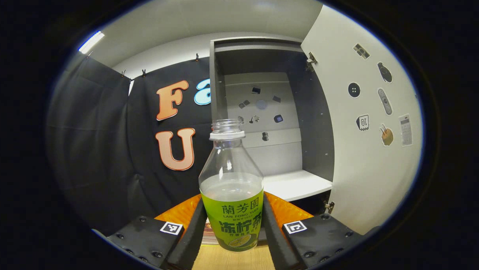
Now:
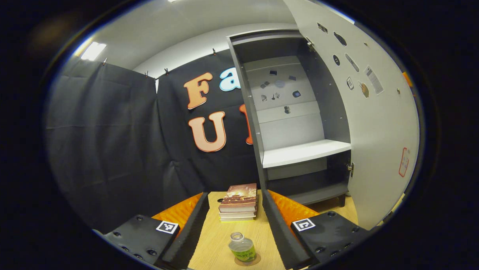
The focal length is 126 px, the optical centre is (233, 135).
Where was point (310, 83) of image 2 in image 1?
[295, 107]
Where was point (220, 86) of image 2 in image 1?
[194, 98]
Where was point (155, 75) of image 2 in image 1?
[131, 75]
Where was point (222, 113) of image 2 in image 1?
[192, 130]
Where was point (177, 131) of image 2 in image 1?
[143, 142]
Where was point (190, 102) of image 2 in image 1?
[160, 112]
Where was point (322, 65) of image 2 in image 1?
[318, 89]
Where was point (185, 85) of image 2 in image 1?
[158, 91]
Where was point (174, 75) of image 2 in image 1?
[150, 78]
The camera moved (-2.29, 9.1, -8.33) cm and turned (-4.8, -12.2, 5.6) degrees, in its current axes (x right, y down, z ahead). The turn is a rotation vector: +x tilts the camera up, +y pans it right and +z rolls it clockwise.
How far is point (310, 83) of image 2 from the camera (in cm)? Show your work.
In image 1: (295, 107)
Lens distortion: too large to triangulate
Depth ≈ 57.9 cm
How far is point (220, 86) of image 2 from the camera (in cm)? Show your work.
In image 1: (194, 98)
Lens distortion: too large to triangulate
Depth ≈ 88.9 cm
